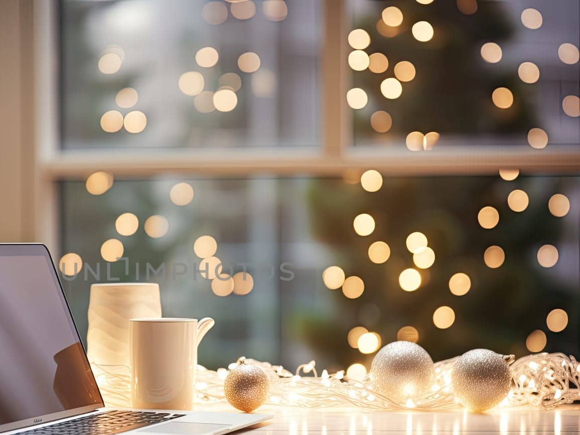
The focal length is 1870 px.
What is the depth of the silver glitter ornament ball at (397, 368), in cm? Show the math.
Edge pixels: (369, 372), (433, 372)
Actual span: about 8.1 cm
Apparent span = 433 - 369 = 64 px
Distance = focal length * actual span / apparent span = 1870 * 8.1 / 64 = 236.7 cm
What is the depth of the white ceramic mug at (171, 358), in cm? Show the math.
Edge pixels: (171, 317), (171, 409)
Actual span: about 11.2 cm
Apparent span = 409 - 317 = 92 px
Distance = focal length * actual span / apparent span = 1870 * 11.2 / 92 = 227.7 cm
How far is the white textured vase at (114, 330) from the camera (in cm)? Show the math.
Edge pixels: (125, 283), (125, 366)
Actual span: about 10.7 cm
Apparent span = 366 - 283 = 83 px
Distance = focal length * actual span / apparent span = 1870 * 10.7 / 83 = 241.1 cm
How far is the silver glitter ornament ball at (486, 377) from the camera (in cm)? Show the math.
Edge pixels: (482, 348), (482, 412)
Actual span: about 7.9 cm
Apparent span = 412 - 348 = 64 px
Distance = focal length * actual span / apparent span = 1870 * 7.9 / 64 = 230.8 cm
